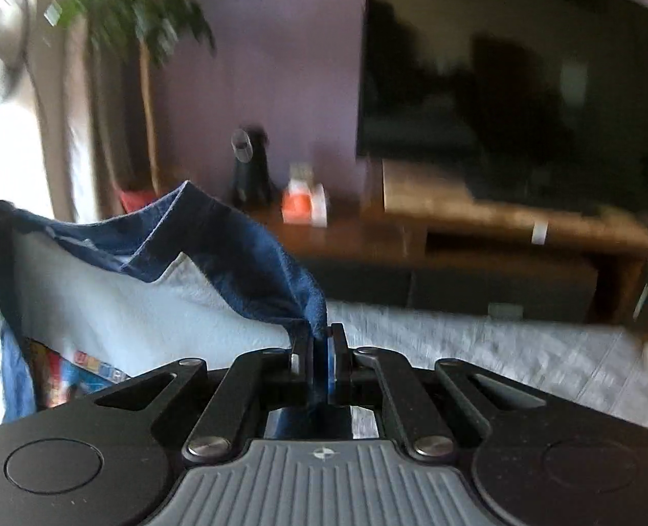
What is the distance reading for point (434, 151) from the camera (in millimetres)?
962

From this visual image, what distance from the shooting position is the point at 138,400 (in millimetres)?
71

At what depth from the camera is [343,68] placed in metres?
1.13

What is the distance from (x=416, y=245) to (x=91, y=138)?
3.302 feet

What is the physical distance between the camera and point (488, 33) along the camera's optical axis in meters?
0.77

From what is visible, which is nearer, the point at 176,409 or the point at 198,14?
the point at 176,409

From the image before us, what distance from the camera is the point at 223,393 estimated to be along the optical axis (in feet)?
0.24

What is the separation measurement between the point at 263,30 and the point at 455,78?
0.66 metres

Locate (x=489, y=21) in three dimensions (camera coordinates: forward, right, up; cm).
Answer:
(75.5, 42.0, 60.1)

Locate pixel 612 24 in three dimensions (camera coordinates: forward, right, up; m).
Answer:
(0.669, 0.807, 0.648)

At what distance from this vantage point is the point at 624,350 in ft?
1.45

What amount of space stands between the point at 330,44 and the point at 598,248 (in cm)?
102.5

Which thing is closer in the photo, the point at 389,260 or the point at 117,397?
the point at 117,397

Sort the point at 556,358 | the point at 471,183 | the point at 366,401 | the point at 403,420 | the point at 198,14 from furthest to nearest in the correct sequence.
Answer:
1. the point at 471,183
2. the point at 198,14
3. the point at 556,358
4. the point at 366,401
5. the point at 403,420

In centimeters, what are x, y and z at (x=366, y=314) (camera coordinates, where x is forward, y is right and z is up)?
(52.6, 5.9, -7.1)

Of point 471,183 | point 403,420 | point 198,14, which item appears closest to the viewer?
point 403,420

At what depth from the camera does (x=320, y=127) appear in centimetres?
122.9

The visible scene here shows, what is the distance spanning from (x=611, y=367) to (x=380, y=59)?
0.83 m

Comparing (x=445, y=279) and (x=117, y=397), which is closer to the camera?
(x=117, y=397)

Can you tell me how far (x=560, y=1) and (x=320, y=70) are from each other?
0.78 m

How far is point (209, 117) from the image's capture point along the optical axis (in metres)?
1.25

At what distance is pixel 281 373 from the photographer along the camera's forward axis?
93 millimetres

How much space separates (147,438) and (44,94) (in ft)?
4.23
